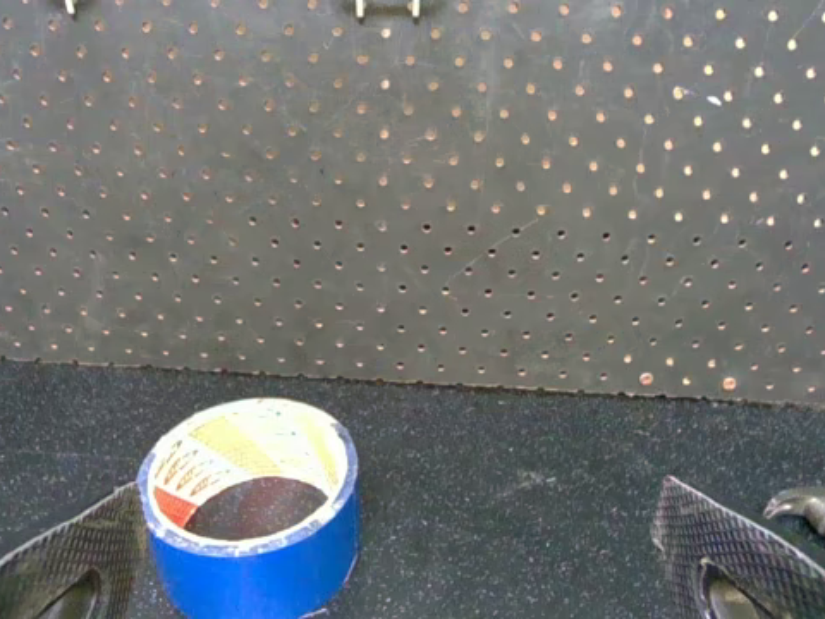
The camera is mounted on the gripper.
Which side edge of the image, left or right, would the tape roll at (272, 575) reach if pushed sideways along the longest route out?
right
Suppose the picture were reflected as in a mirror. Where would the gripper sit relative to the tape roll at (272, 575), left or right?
left
